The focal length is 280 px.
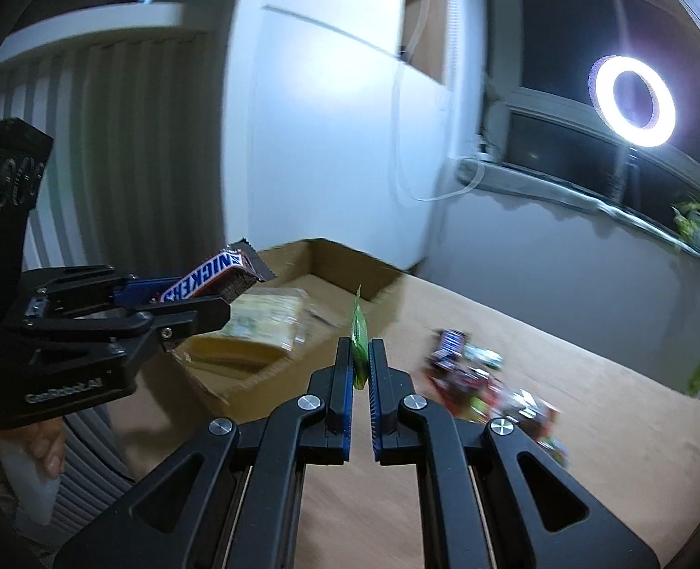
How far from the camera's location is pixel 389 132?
1.596ft

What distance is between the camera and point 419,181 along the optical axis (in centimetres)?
66.0

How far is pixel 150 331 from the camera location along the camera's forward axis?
90 millimetres

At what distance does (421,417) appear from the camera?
0.072 m

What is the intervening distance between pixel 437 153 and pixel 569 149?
3.163 ft

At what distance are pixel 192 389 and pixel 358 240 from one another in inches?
15.91

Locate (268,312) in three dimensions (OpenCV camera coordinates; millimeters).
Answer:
(-79, 27, 266)

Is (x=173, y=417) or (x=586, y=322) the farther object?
(x=586, y=322)

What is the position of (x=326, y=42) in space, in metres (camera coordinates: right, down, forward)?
(-0.036, -0.337, 0.286)

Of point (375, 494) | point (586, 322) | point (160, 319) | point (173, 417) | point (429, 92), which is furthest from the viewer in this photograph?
point (586, 322)

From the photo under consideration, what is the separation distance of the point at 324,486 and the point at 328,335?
121mm

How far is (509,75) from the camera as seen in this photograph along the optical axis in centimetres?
97.2

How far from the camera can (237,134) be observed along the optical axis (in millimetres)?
259

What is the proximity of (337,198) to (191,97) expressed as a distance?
285mm

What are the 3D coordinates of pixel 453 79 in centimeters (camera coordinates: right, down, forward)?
(29.1, -57.7, 60.4)

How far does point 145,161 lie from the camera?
28.2 cm

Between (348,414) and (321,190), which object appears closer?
(348,414)

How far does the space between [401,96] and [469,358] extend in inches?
19.37

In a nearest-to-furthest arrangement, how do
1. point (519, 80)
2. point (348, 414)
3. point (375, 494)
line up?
1. point (348, 414)
2. point (375, 494)
3. point (519, 80)

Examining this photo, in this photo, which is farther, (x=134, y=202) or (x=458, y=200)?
(x=458, y=200)

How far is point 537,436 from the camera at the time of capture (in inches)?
7.12

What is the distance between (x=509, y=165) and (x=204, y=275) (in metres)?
1.560

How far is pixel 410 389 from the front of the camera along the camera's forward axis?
8.8cm
